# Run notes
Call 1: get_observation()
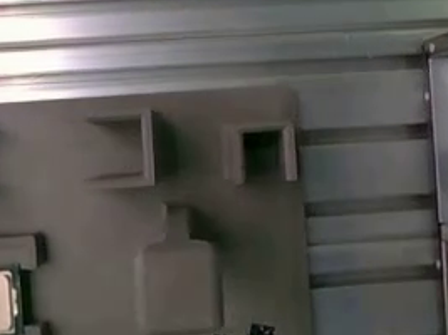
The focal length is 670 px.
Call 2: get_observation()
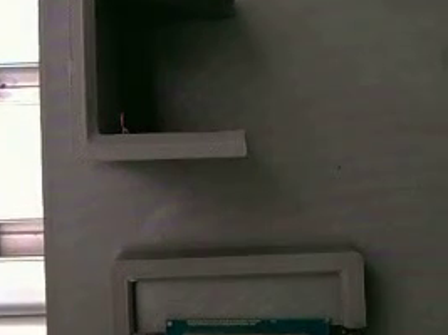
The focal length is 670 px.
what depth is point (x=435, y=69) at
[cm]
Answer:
Looks like 16.6 cm.
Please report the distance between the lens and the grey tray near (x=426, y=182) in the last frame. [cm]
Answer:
Roughly 16.7 cm.
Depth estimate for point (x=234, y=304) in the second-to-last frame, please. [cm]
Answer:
Its depth is about 36.9 cm.
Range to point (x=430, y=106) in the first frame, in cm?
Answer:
Looks like 37.1 cm.
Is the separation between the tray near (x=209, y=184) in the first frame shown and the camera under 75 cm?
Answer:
yes
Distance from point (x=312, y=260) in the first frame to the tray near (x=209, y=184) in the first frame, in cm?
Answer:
Best guess: 7.3 cm.
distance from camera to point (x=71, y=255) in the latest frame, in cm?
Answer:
16.4 cm.
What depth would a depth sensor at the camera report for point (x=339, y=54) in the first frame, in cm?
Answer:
It's about 37.2 cm away.
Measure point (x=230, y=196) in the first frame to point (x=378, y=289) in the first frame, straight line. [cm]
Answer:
About 9.9 cm, straight-line.
